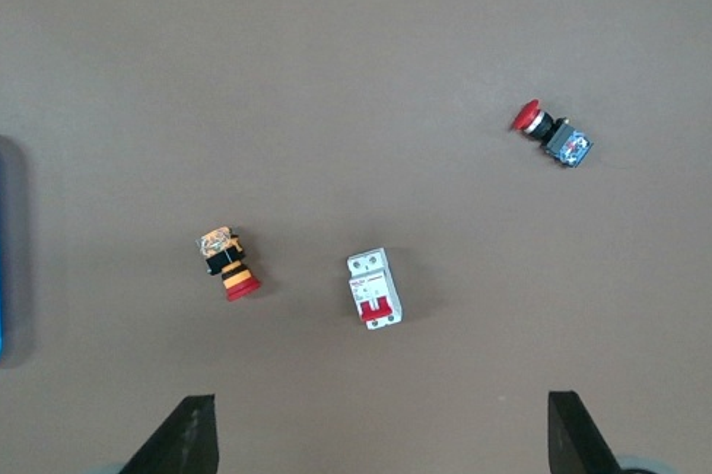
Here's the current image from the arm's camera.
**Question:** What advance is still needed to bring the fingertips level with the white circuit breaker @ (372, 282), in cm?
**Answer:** 39.4 cm

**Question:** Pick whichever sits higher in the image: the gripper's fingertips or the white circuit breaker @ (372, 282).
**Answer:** the white circuit breaker @ (372, 282)

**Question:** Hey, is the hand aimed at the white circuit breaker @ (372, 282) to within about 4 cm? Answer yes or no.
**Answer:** no

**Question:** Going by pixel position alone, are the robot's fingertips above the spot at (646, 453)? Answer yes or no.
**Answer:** yes

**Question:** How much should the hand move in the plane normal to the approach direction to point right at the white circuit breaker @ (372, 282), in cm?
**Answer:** left by 3.1 cm and down by 7.0 cm

